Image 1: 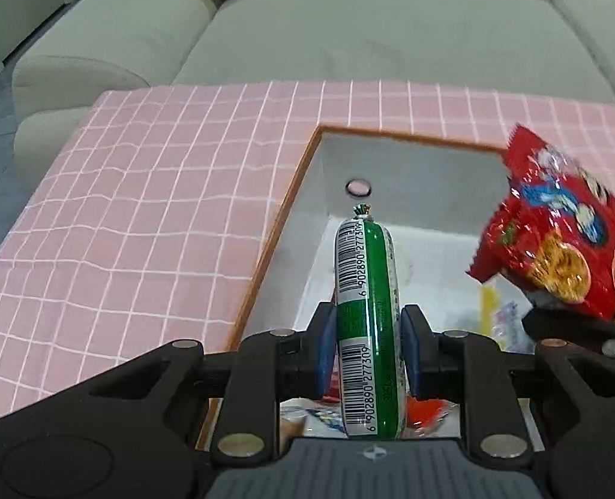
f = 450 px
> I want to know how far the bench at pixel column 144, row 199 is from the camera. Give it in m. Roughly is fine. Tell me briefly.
0.48 meters.
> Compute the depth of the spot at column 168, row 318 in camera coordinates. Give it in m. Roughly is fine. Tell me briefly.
0.38 meters.
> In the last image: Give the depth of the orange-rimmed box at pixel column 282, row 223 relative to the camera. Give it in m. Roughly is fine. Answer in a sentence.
The orange-rimmed box at pixel column 282, row 223 sits about 0.30 meters away.
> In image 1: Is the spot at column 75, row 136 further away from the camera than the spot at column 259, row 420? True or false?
true
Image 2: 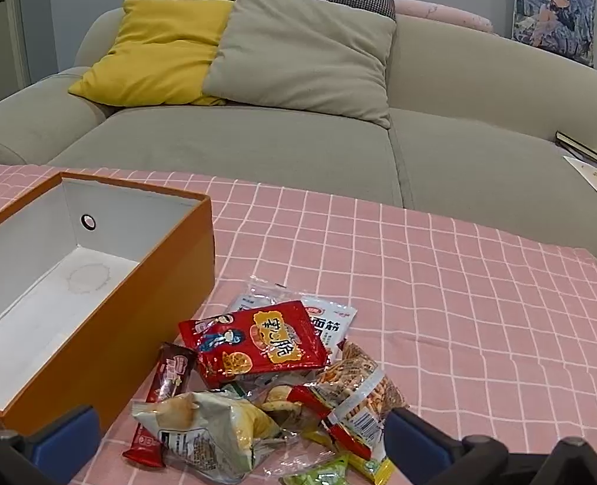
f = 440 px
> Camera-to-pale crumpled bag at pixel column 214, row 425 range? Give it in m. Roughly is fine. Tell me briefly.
About 0.28 meters from the camera.
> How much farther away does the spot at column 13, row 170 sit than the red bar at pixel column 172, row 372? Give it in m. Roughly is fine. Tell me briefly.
By about 0.37 meters.
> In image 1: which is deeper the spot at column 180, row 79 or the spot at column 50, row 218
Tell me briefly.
The more distant is the spot at column 180, row 79.
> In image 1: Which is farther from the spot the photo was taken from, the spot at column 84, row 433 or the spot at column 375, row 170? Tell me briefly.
The farther one is the spot at column 375, row 170.
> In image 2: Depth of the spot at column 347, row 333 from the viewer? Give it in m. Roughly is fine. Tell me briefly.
It's about 0.45 meters away.
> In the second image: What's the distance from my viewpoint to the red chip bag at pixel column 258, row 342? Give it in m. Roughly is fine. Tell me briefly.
That's 0.37 meters.
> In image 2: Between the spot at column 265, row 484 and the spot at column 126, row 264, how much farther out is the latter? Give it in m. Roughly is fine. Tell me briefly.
By about 0.21 meters.
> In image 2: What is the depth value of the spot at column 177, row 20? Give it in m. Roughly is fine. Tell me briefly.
That's 1.08 meters.
